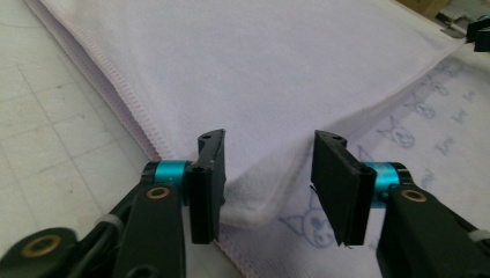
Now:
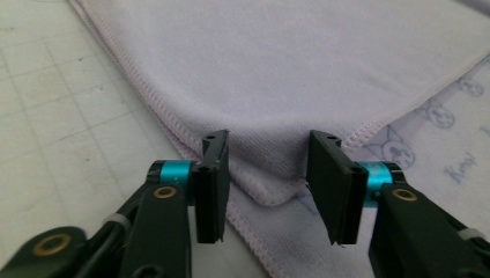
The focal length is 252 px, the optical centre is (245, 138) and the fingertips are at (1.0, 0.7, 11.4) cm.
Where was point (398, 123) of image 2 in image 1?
[368, 145]
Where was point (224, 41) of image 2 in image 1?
[206, 68]
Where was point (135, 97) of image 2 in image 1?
[120, 125]
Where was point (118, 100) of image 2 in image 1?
[101, 128]
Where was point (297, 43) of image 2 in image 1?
[273, 71]
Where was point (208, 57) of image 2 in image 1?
[191, 84]
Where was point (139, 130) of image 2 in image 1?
[124, 158]
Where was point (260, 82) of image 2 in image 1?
[241, 108]
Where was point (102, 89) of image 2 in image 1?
[84, 118]
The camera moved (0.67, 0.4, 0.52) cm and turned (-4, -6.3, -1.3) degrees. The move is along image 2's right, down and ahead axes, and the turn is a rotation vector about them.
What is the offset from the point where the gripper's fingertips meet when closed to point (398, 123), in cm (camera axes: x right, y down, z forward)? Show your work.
Match in image 1: (368, 145)
Lens distortion: small
Corrected for the turn = (368, 145) rotated by (4, 6.3, 1.3) degrees = (404, 131)
Disparity in y = 131 - 123 = 8 px, too small to triangulate
Estimated depth ≈ 15.3 cm
Right of the camera = (x - centre x) * depth / focal length = (398 - 245) * 15.3 / 252 = 9.3 cm
Down from the camera = (y - centre y) * depth / focal length = (123 - 138) * 15.3 / 252 = -0.9 cm
Offset = (right, down, depth) - fingertips = (9.3, -0.9, 15.3) - (1.0, 0.7, 11.4) = (8.3, -1.6, 3.9) cm
If I closed now, would that point be between the fingertips? no
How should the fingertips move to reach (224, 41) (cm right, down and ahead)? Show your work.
Match in image 1: (206, 68)
Lens distortion: small
Corrected for the turn = (206, 68) rotated by (4, 6.3, 1.3) degrees = (235, 49)
Disparity in x = 235 - 224 = 11 px
Pixels from centre = 235 - 245 = -10 px
Depth = (focal length * move right - pixels from centre * move ahead) / disparity = (252 * 0.67 - (-10) * 0.52) / 11 = (168.84 - (-5.2)) / 11 = 174.04 / 11 = 15.8 cm
Right of the camera = (x - centre x) * depth / focal length = (224 - 245) * 15.8 / 252 = -1.3 cm
Down from the camera = (y - centre y) * depth / focal length = (41 - 138) * 15.8 / 252 = -6.1 cm
Offset = (right, down, depth) - fingertips = (-1.3, -6.1, 15.8) - (1.0, 0.7, 11.4) = (-2.3, -6.8, 4.4) cm
If I closed now, would that point be between the fingertips? no
